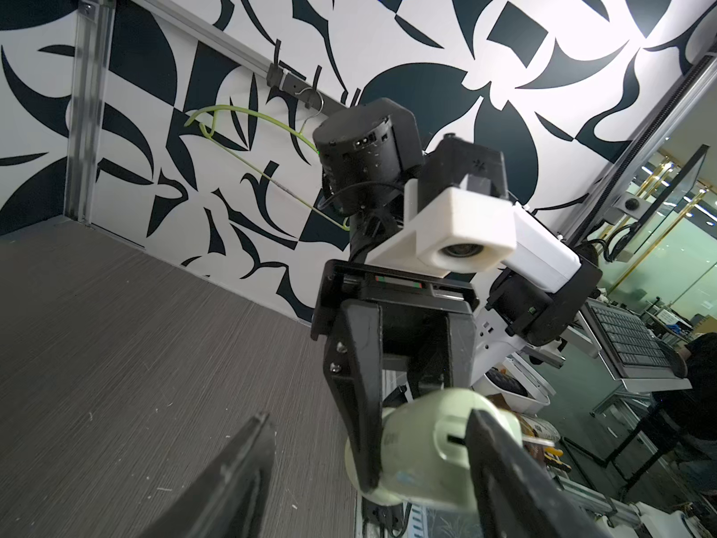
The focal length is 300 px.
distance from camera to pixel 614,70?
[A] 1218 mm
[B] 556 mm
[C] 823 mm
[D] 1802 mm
B
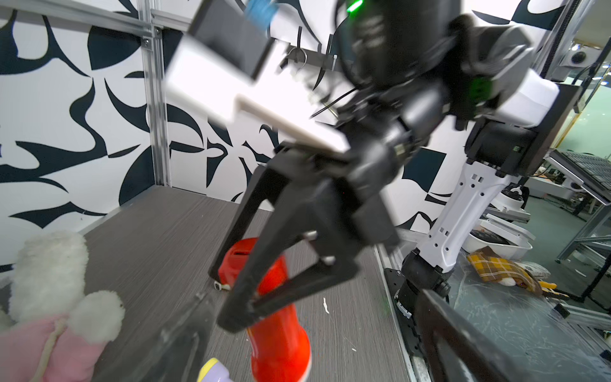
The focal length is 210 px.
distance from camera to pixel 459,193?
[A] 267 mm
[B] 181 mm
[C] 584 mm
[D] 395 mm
D
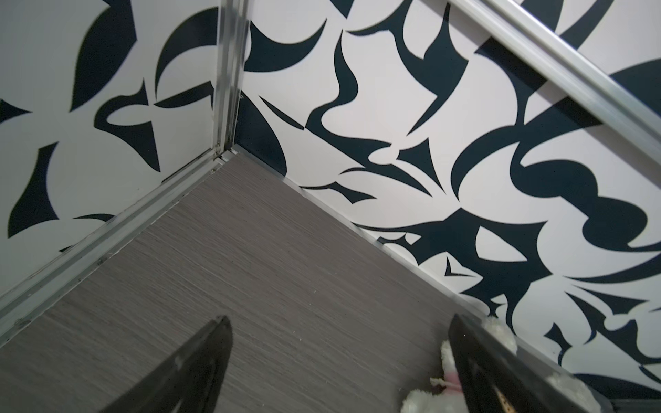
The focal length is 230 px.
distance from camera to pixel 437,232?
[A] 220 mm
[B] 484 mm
B
